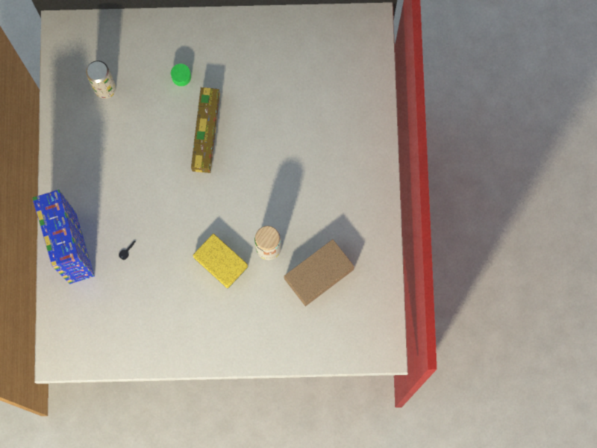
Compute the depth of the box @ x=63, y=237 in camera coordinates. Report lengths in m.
I'd say 2.94m.
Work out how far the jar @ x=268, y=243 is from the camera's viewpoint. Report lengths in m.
I'd say 3.05m.
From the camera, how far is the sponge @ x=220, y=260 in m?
About 3.13m from the camera.
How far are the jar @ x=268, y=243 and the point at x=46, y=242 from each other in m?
0.49m
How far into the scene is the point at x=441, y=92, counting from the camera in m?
That's 4.18m.
